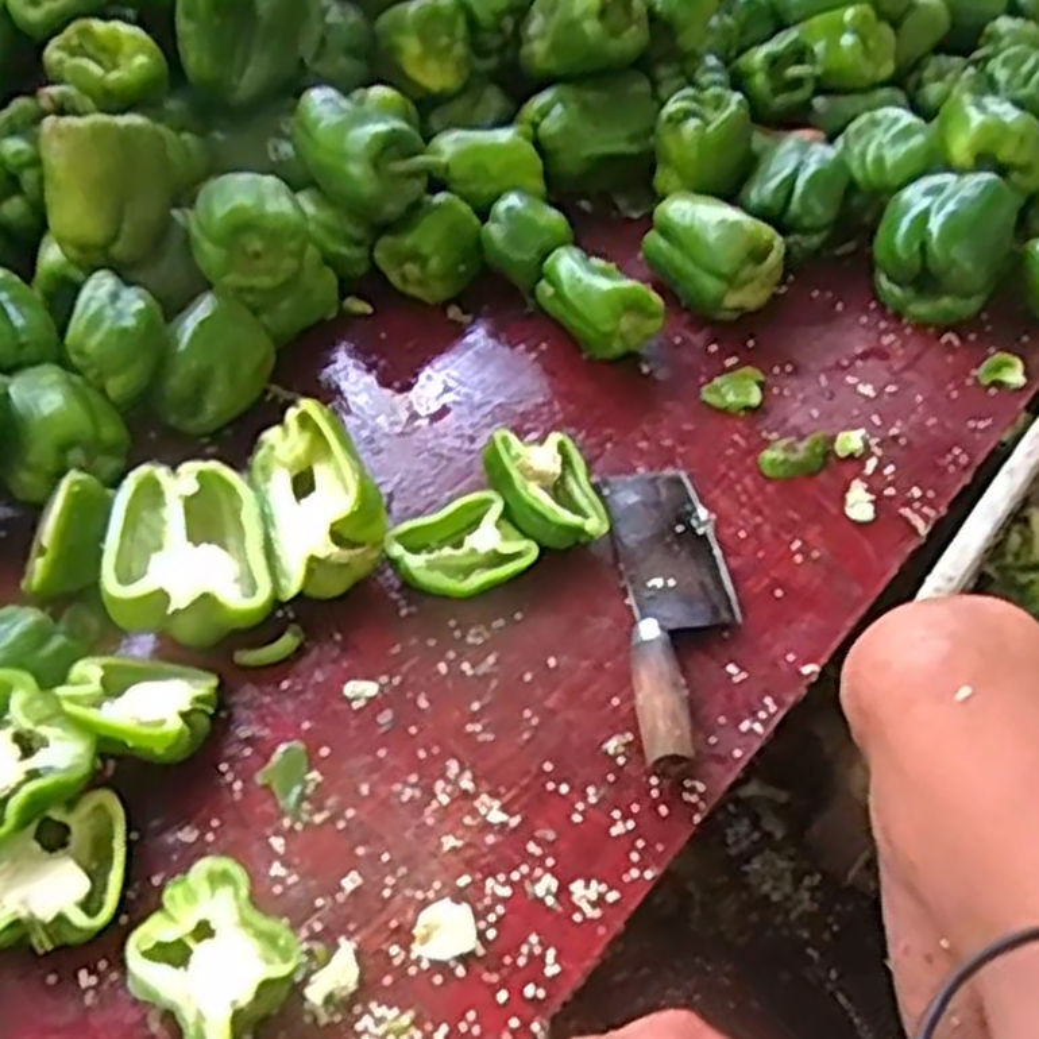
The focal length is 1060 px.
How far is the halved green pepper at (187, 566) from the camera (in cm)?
63.4
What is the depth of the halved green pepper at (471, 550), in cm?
64.7
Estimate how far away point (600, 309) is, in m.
0.746
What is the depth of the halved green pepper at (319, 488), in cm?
64.9
